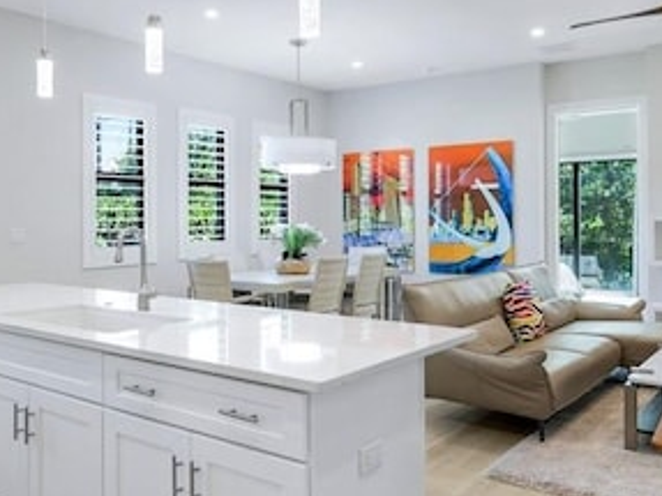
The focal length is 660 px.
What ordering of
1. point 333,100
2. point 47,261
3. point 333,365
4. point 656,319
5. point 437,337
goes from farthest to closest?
point 333,100
point 656,319
point 47,261
point 437,337
point 333,365

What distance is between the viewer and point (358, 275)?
6.09 meters

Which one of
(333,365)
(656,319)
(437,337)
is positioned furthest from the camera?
(656,319)

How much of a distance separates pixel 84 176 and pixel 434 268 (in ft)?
13.8

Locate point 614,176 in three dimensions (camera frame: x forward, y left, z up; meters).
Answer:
(7.25, -2.92, 0.76)

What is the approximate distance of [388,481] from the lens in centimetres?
206

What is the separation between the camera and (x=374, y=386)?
6.56 feet

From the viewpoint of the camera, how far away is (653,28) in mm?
6122

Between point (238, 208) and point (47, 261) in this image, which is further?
point (238, 208)

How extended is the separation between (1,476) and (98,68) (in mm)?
4143

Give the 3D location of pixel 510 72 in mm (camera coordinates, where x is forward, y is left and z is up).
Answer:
(7488, -1946, 1947)

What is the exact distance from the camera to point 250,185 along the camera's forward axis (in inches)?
295

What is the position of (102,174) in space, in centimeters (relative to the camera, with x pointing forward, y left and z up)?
(590, 211, 68)

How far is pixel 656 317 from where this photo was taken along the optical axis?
6.86 meters

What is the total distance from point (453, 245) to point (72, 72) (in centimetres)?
458

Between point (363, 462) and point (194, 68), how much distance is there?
570 cm

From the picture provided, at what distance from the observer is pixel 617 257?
729 cm

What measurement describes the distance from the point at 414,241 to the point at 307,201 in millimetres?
1408

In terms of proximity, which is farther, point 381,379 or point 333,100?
point 333,100

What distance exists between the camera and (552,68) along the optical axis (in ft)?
24.3

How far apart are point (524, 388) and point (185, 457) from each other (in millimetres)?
2559

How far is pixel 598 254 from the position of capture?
24.3 feet

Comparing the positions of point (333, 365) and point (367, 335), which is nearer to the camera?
point (333, 365)
